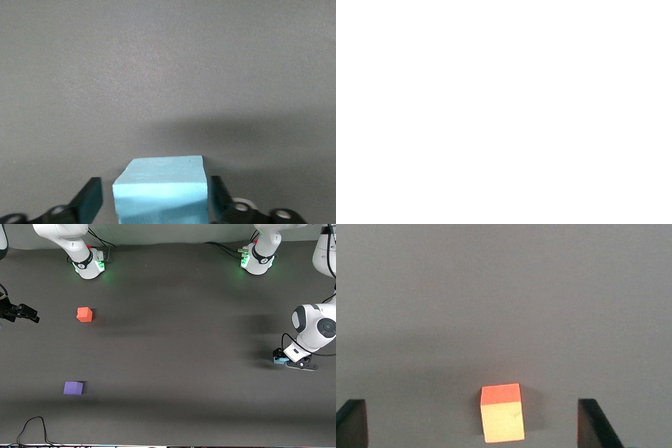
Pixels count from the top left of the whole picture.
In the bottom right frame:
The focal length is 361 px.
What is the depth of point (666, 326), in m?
0.563
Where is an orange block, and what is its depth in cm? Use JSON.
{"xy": [502, 413], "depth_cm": 53.0}
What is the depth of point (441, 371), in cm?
58.5
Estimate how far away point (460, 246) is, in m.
0.550
